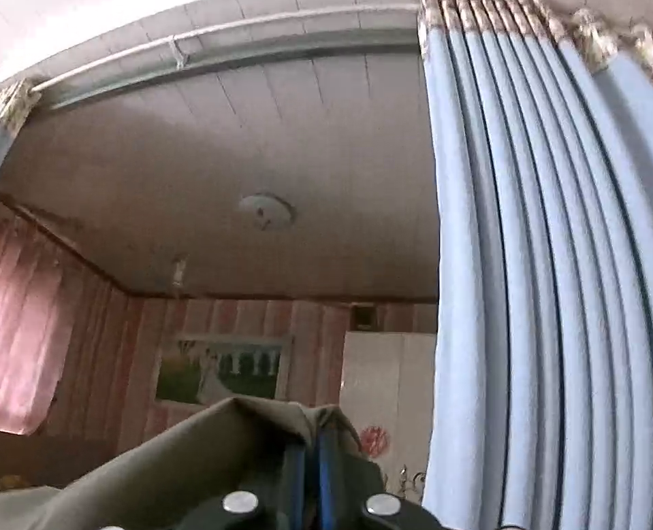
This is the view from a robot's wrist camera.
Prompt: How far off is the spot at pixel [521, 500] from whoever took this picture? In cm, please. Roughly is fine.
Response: 52cm

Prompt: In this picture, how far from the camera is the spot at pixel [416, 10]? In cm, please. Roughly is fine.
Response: 120cm

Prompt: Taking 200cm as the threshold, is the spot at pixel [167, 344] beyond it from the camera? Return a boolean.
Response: True

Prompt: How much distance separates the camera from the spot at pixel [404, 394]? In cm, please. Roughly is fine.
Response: 273cm

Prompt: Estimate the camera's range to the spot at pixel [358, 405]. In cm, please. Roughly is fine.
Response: 274cm

